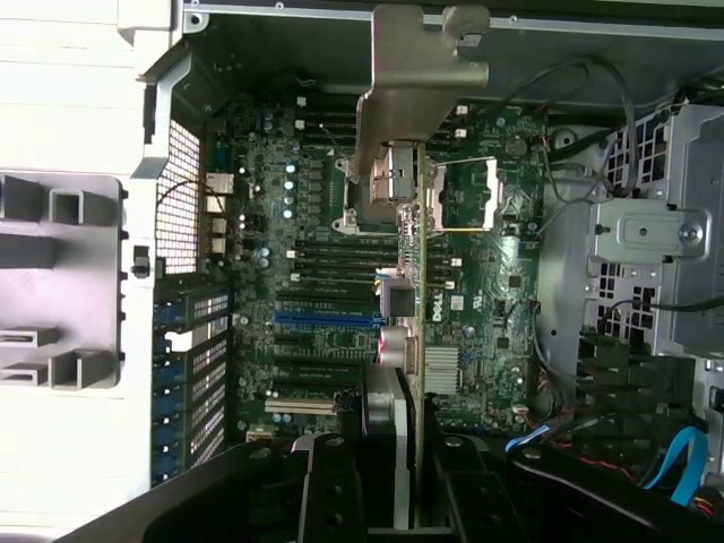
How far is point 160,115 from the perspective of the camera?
10.88 inches

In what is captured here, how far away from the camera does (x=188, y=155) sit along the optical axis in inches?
13.62

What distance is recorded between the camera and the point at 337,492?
0.271 feet

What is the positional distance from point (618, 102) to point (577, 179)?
73mm

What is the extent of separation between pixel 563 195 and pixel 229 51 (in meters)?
0.318

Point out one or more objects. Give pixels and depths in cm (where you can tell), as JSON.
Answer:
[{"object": "gpu", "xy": [416, 328]}, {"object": "tray", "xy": [57, 283], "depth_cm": 43.0}, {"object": "drive cage", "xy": [645, 238], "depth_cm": 33.6}, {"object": "motherboard", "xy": [306, 226], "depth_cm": 41.3}]

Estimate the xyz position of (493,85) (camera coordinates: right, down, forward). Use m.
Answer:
(0.112, -0.162, 0.374)

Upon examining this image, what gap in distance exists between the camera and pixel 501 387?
1.377 feet

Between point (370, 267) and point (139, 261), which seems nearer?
point (139, 261)

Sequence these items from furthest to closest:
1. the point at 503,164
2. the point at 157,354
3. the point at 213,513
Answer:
the point at 503,164, the point at 157,354, the point at 213,513

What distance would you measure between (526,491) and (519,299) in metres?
0.339

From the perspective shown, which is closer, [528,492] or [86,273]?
[528,492]

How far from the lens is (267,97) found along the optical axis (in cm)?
40.6

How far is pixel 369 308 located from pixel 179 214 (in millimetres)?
182

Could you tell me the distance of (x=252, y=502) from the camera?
0.308 feet

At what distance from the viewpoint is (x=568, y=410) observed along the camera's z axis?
418 millimetres

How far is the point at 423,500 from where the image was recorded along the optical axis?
0.365ft

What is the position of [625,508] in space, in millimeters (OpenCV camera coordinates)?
(48, 42, 80)
